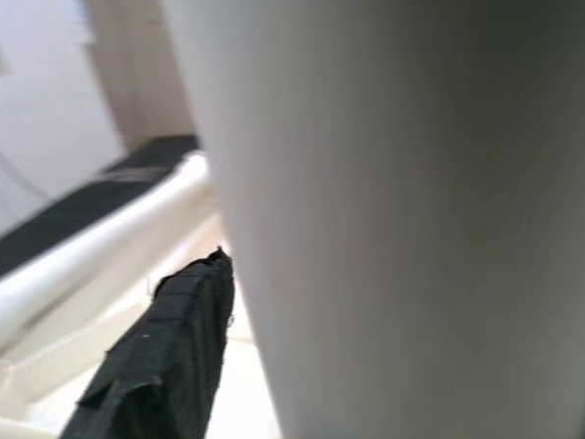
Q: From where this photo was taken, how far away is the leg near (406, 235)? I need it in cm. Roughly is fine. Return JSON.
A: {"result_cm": 5}
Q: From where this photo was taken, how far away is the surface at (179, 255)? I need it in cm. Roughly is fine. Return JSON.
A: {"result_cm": 44}
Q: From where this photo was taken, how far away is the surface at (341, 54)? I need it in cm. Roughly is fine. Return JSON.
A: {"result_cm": 4}
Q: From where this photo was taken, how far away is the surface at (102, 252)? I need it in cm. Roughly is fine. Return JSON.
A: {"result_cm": 37}
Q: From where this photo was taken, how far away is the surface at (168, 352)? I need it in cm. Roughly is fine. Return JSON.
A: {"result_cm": 6}
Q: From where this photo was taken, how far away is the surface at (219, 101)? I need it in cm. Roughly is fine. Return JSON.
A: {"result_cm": 5}
